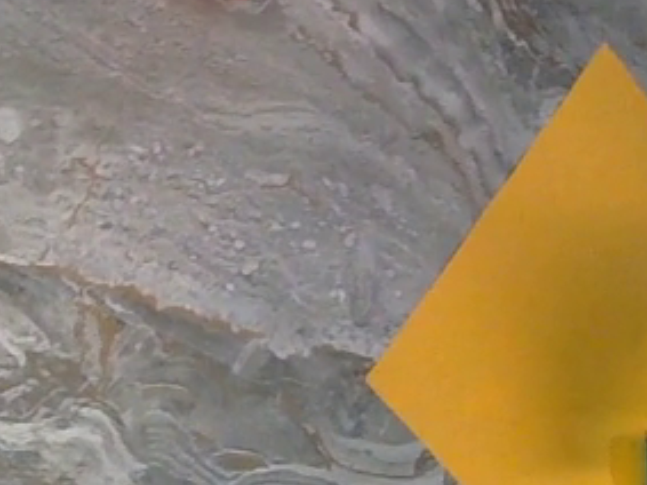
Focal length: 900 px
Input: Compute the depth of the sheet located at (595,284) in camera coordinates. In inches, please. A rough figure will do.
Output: ~14 inches
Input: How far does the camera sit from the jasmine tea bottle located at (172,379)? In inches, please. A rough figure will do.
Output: I can't tell, because I don't see any jasmine tea bottle.
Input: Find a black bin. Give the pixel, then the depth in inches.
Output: This image doesn't seem to have a black bin in it.
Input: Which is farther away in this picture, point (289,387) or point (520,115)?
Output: Point (520,115)
